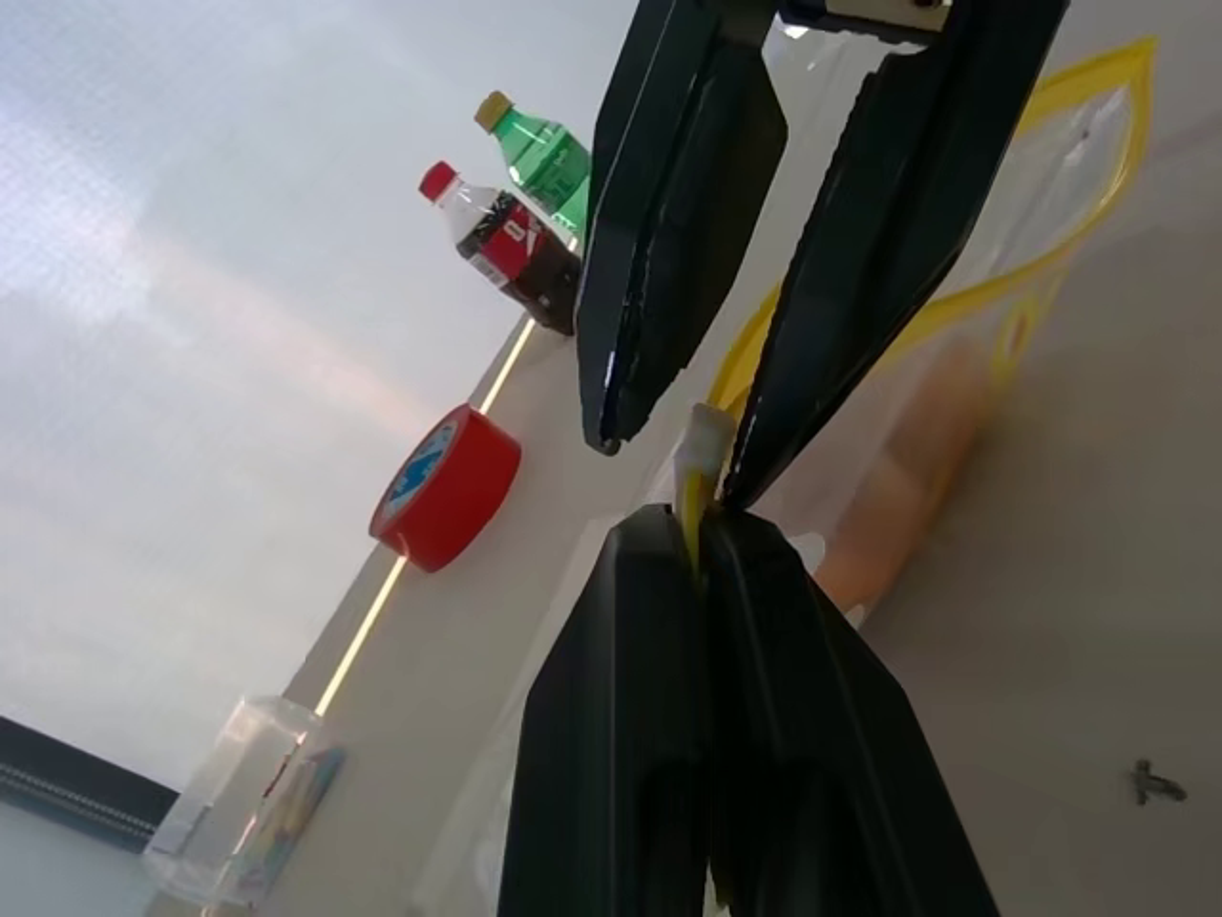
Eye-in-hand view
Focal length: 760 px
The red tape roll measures 4.0 in across.
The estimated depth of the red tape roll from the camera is 18.9 in.
